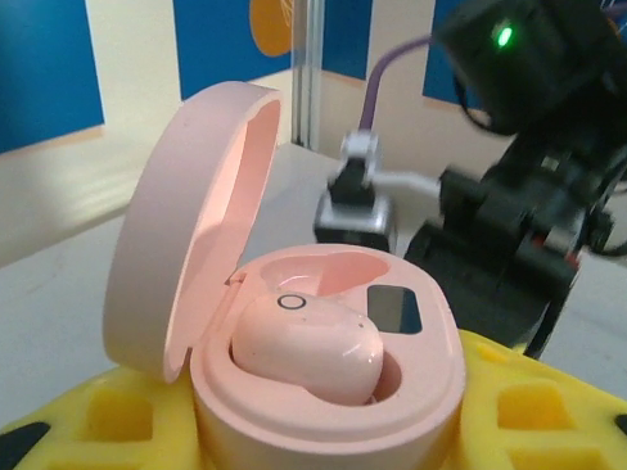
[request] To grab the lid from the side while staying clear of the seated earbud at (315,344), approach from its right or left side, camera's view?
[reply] left
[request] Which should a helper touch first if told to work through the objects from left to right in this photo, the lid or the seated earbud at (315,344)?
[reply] the lid
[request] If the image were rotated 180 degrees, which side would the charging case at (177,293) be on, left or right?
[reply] right
